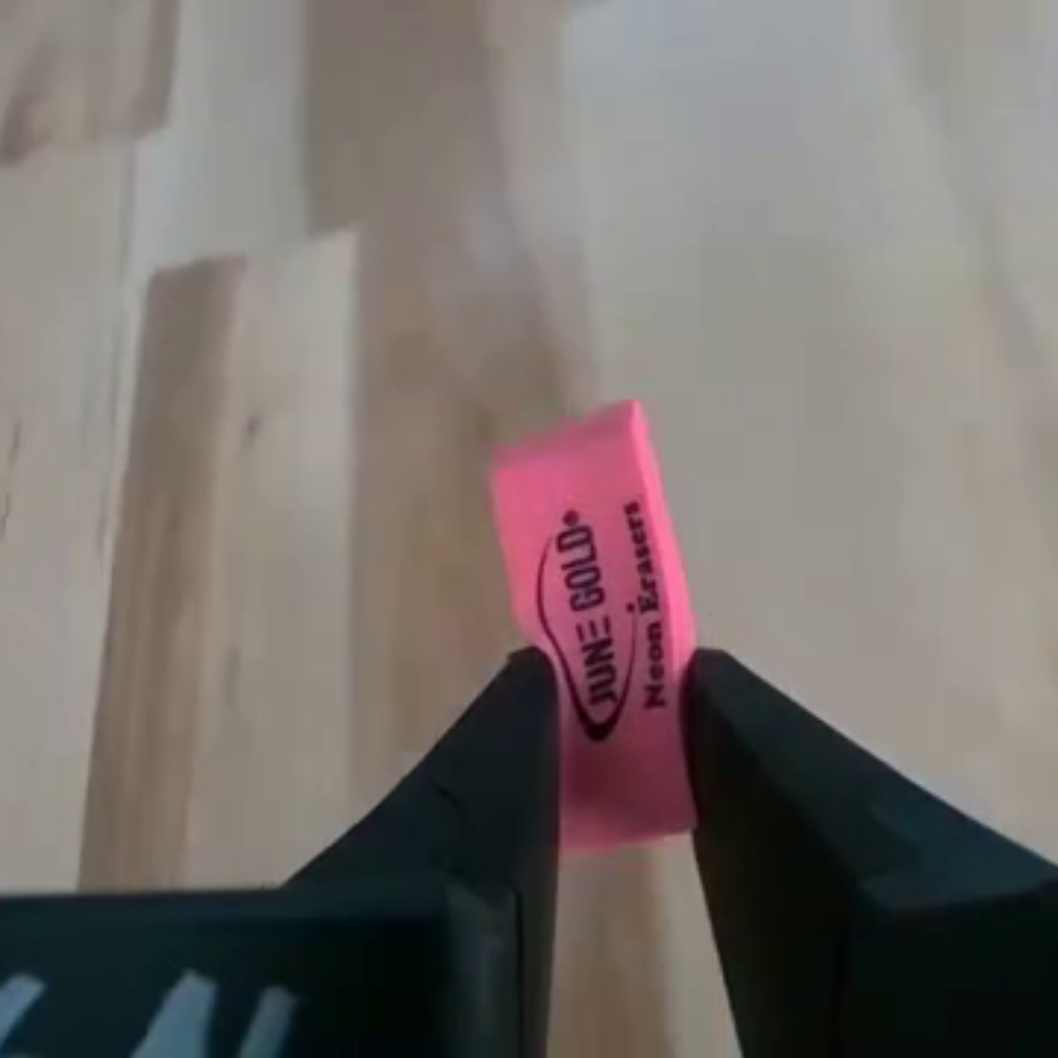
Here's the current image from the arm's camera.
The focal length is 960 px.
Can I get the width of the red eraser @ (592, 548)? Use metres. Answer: 0.018 metres
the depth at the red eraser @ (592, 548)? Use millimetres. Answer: 107 millimetres
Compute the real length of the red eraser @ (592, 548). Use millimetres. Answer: 46 millimetres
